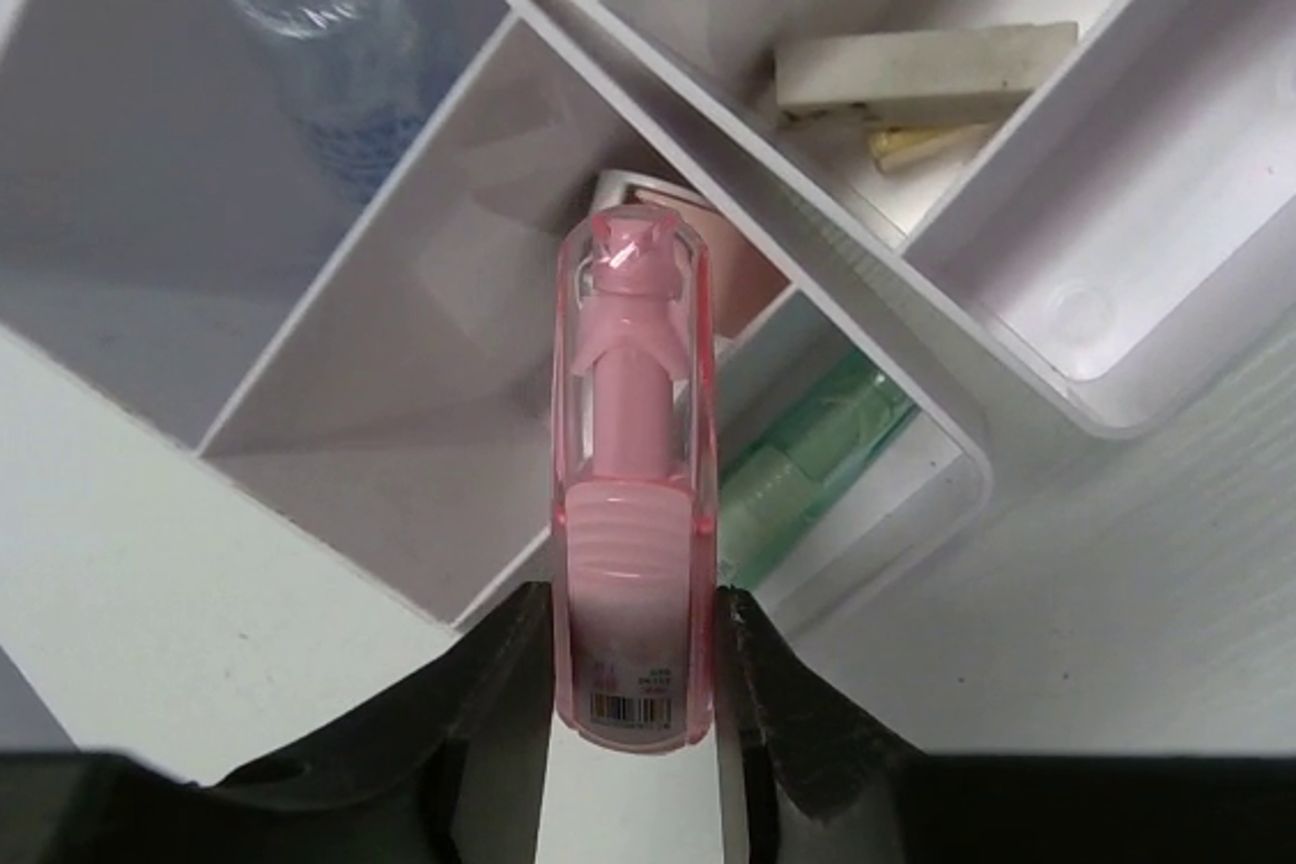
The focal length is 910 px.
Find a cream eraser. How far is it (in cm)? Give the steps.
Position in the image: (901, 79)
Edge pixels: (924, 33), (930, 125)
Size in the image = √((930 - 924)² + (125 - 33)²) = 92 px
Actual size ≈ 1.8 cm
Distance = focal length · actual size / size in the image = 910 · 1.8 / 92 = 17.8 cm
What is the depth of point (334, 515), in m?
0.171
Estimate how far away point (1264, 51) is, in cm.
18.3
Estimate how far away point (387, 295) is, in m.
0.157
